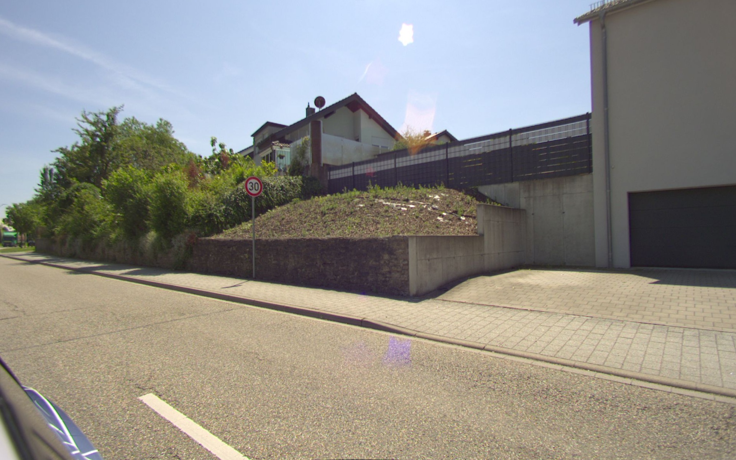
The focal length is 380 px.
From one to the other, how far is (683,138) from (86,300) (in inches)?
607

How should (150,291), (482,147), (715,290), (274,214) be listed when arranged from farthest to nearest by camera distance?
(274,214) > (482,147) > (150,291) > (715,290)

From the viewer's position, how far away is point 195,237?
47.1ft

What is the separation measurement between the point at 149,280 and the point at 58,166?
32.6 m

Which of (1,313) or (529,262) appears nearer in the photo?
(1,313)

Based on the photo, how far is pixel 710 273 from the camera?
9.18m

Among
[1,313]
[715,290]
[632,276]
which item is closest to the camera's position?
[715,290]

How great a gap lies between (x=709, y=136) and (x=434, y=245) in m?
7.86

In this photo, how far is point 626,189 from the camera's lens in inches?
427

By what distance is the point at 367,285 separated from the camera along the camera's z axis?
336 inches

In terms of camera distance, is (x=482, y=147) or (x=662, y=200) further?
(x=482, y=147)

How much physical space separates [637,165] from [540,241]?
11.1 ft

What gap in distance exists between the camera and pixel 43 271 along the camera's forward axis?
17174 mm

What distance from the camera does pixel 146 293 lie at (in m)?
9.98

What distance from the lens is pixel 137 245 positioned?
58.0 feet

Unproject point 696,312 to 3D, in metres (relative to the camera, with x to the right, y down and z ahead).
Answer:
(4.99, 1.21, 5.71)

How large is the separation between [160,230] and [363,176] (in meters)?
8.97

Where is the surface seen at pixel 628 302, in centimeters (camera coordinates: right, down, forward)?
(437, 118, 628)

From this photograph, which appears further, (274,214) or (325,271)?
(274,214)

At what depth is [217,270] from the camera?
13073 mm

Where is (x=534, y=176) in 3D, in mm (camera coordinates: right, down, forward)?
(5770, -1705, 12790)

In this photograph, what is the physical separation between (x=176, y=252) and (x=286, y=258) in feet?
21.6

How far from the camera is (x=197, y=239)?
1419 centimetres
